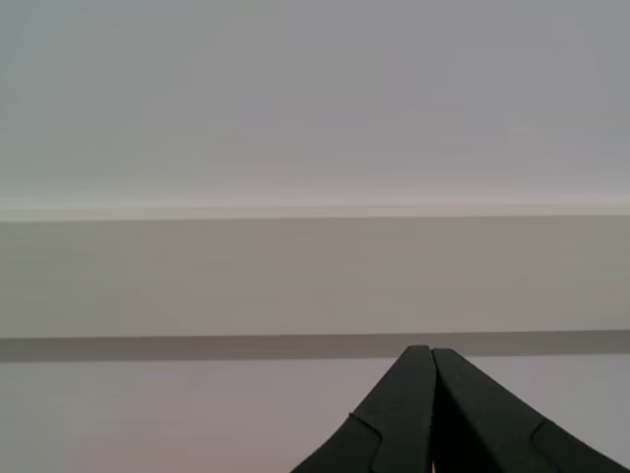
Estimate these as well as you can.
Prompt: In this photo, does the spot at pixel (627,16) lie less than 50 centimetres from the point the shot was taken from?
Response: yes

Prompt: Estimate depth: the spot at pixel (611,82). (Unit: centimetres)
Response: Around 25 centimetres.

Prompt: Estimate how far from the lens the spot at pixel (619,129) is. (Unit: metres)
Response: The depth is 0.26 metres.

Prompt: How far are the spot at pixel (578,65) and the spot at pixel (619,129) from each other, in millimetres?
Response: Estimated: 35 millimetres.

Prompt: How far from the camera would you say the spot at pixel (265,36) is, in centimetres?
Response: I'd say 30 centimetres.

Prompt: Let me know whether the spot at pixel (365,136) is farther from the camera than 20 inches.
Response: no

